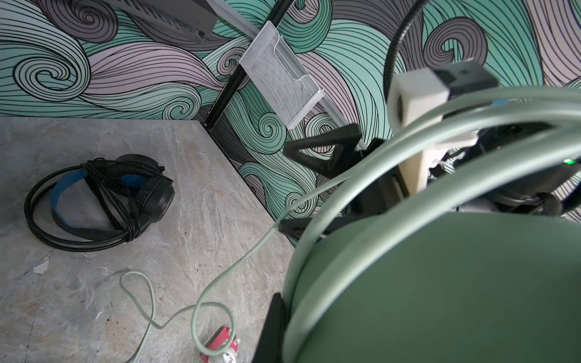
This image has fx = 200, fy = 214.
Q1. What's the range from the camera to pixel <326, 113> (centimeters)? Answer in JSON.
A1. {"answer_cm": 71}

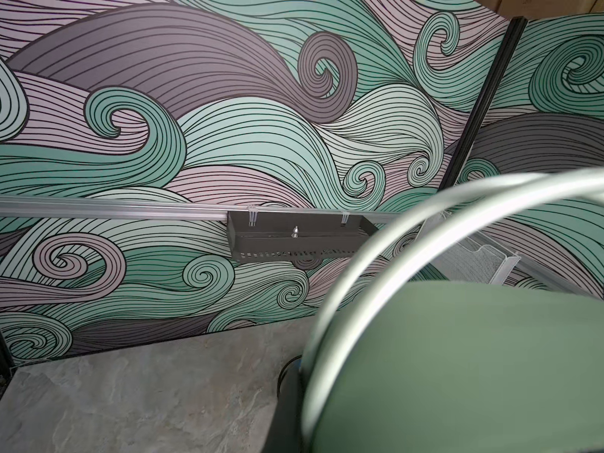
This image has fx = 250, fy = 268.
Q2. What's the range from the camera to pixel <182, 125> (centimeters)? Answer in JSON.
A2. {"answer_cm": 54}

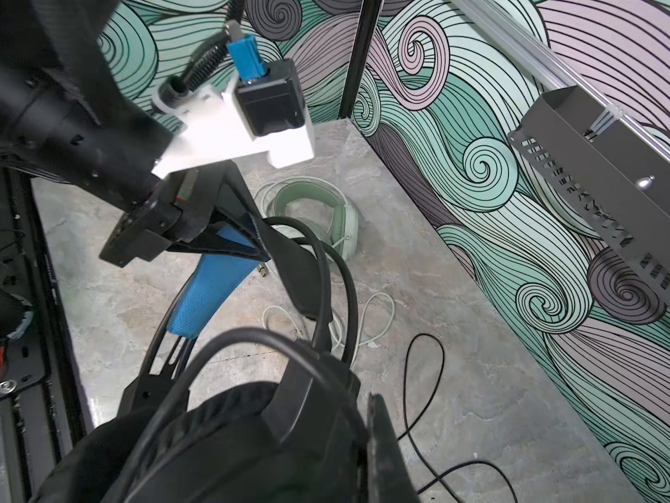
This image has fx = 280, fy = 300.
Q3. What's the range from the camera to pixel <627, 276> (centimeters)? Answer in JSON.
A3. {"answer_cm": 42}

